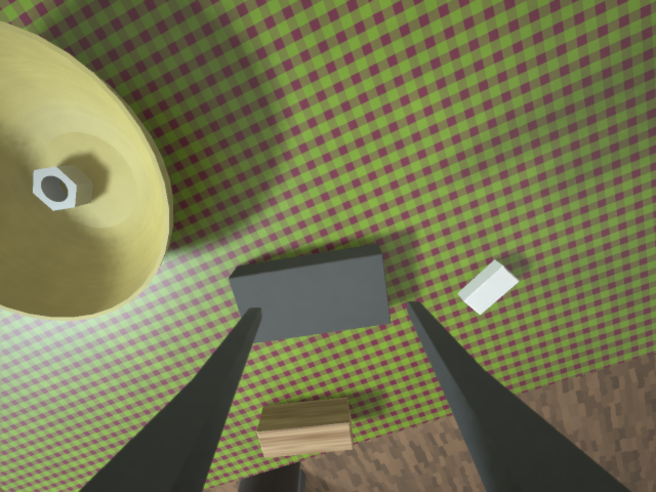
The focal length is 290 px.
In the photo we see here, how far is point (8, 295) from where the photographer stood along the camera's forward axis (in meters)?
0.22

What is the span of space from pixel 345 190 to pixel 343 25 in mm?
118

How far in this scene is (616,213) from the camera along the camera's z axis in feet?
0.83

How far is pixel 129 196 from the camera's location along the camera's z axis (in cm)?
24.6

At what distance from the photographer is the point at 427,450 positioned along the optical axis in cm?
130.3

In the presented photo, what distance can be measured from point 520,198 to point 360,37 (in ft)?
0.61

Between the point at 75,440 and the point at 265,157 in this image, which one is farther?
the point at 75,440

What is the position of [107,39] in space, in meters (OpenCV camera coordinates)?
(-0.162, -0.151, 0.211)

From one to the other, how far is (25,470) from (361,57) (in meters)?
0.61

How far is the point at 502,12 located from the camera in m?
0.20

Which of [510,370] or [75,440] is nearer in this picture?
[510,370]

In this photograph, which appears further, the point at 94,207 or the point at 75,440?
the point at 75,440

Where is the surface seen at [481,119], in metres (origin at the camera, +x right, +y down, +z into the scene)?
(0.121, -0.100, 0.228)

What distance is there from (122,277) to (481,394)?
0.27 m

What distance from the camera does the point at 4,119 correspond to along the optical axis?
216 millimetres

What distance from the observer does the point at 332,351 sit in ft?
1.00

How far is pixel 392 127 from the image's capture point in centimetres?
23.1
